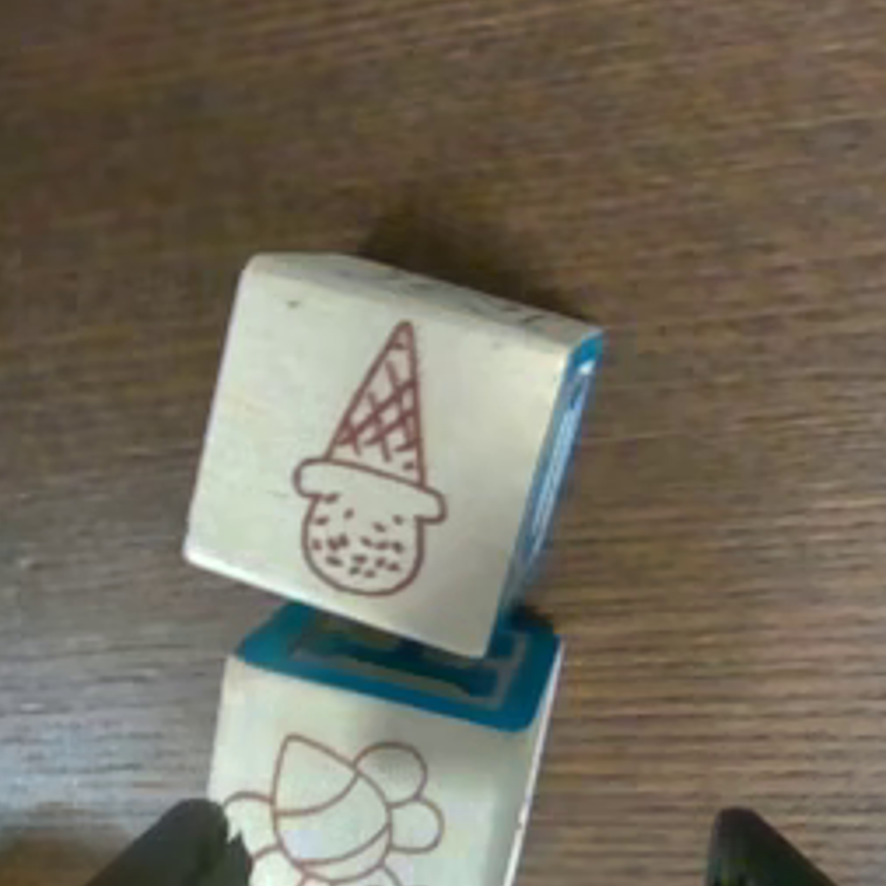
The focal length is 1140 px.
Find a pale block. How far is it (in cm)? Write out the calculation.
Position in the image: (379, 737)
Edge pixels: (214, 754), (522, 823)
Size in the image = √((522 - 214)² + (823 - 754)²) = 316 px
Actual size ≈ 3.0 cm
Depth = focal length · actual size / size in the image = 1140 · 3.0 / 316 = 10.8 cm
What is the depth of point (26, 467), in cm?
14.4
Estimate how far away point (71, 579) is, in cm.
14.5
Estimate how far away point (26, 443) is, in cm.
14.4
